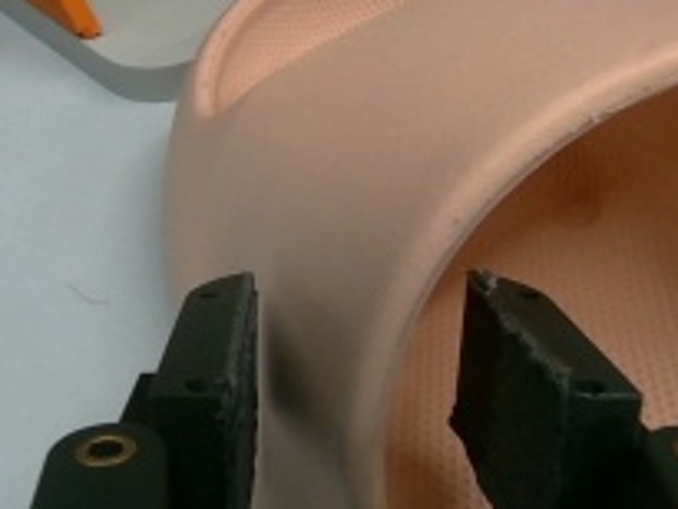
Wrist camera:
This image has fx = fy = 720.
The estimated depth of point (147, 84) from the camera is 20 cm.
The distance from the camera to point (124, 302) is 16 cm.
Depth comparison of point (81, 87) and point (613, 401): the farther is point (81, 87).
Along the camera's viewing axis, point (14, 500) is 13 cm out.
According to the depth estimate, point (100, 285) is 16 cm from the camera.
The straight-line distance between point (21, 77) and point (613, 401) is 20 cm.
